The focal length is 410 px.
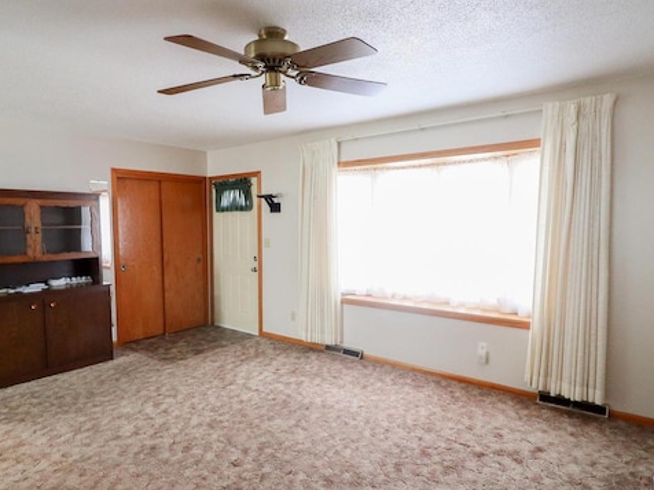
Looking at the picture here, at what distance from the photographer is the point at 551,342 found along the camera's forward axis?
328 cm

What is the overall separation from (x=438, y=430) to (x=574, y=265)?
5.26ft

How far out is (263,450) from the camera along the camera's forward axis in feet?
8.45

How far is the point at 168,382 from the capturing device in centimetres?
365

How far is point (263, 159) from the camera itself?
17.0 feet

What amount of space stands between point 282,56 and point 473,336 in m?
2.89

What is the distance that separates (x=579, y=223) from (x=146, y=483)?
3418 millimetres

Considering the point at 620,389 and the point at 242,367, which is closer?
the point at 620,389

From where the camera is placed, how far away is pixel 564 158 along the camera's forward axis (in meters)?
3.25

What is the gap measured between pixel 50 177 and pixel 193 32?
299 centimetres

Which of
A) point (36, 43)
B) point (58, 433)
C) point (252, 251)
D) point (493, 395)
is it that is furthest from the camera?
point (252, 251)

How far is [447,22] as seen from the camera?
2.15m

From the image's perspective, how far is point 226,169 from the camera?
5.59 m

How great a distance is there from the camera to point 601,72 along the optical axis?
9.58 ft

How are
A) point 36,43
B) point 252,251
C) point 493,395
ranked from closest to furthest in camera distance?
point 36,43 → point 493,395 → point 252,251

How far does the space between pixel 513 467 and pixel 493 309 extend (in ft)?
5.18

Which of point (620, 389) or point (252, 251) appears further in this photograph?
point (252, 251)

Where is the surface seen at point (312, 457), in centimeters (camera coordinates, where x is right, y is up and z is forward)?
(-10, -135, 252)

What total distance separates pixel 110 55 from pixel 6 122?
7.58 feet

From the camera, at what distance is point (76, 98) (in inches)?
126

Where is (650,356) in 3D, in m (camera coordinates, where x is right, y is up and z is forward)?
(2.29, -0.80, 3.01)

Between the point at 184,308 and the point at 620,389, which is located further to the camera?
the point at 184,308

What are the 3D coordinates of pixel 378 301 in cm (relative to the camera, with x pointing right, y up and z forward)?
(53, -60, 432)
